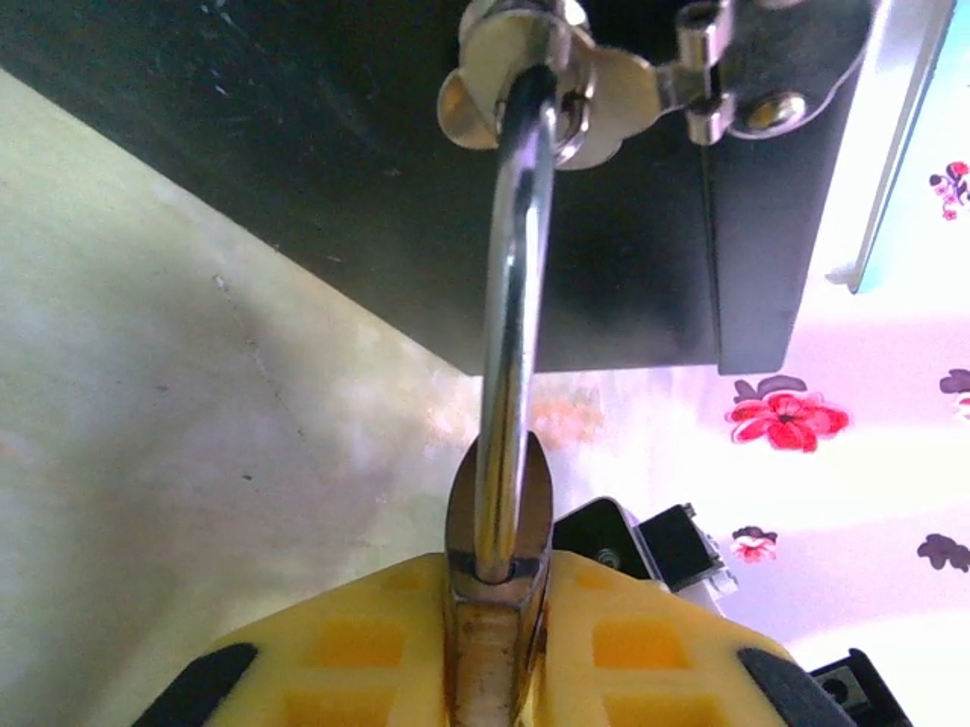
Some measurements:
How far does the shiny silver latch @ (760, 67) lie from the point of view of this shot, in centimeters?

5.5 cm

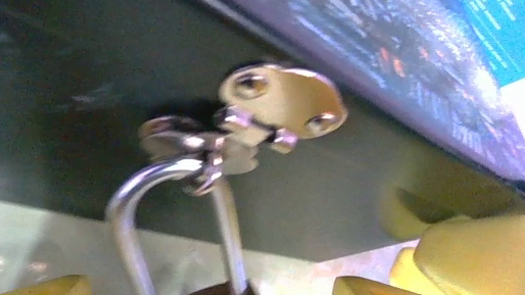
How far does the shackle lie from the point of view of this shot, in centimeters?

7.3 cm

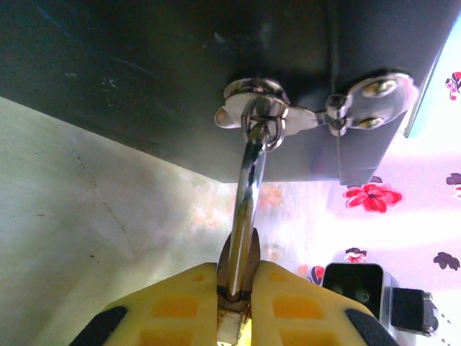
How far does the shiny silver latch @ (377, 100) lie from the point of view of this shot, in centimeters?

5.6 cm

